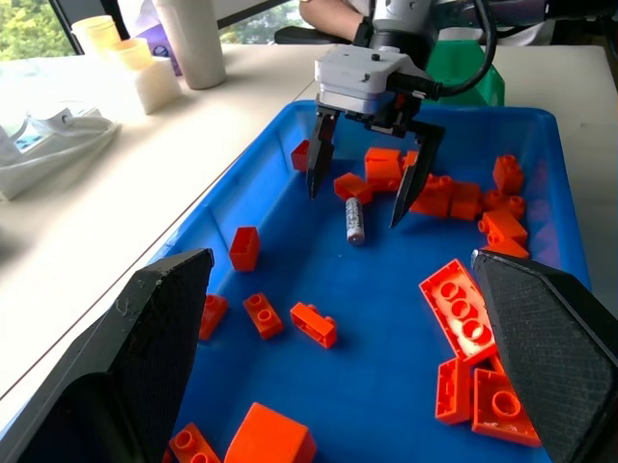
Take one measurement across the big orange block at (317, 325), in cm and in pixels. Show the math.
True span ≈ 3.3 cm
Endpoints: (292, 307), (336, 339)
Span in the image = sqrt((336 - 292)^2 + (339 - 307)^2) = 54 px
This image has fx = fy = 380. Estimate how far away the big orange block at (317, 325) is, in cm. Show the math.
Distance from the camera = focal length * true span / span in the image = 380 * 3.3 / 54 = 23.2 cm
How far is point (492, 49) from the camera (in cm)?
24.3
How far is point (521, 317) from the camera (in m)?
0.08
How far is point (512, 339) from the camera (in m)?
0.08
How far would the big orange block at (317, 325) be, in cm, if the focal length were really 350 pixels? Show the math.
Distance from the camera = focal length * true span / span in the image = 350 * 3.3 / 54 = 21.4 cm
